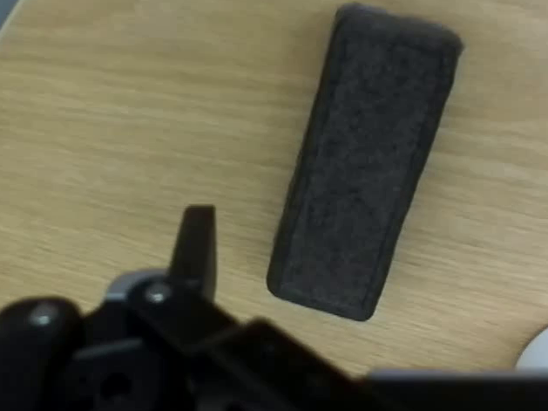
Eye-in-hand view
I'm about to grab the charcoal eraser. How wide is it, in m? Tell me briefly.
=> Maybe 0.050 meters.
Length of the charcoal eraser, in m? Tell me briefly.
=> Looks like 0.133 meters.
Compare the depth of the charcoal eraser and the wood-grained desk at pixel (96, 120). Which is farther? Answer in a sentence.
=> It would be the wood-grained desk.
